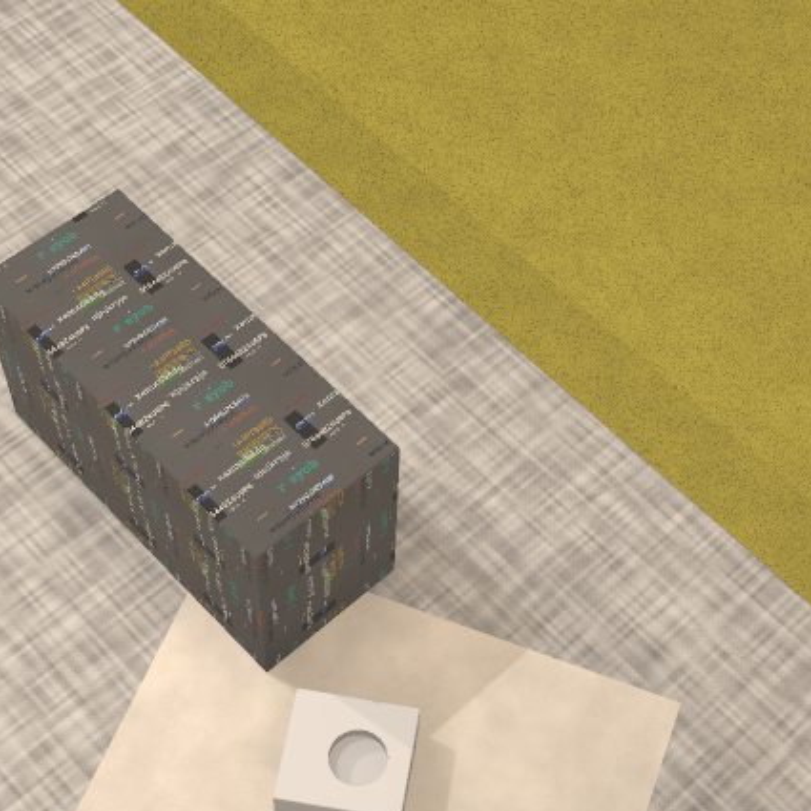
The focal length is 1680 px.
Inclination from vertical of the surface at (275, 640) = 0°
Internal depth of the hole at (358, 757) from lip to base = 7 mm
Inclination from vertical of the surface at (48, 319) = 90°
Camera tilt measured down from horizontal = 56°
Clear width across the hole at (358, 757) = 29 mm
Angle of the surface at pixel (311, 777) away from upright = 90°
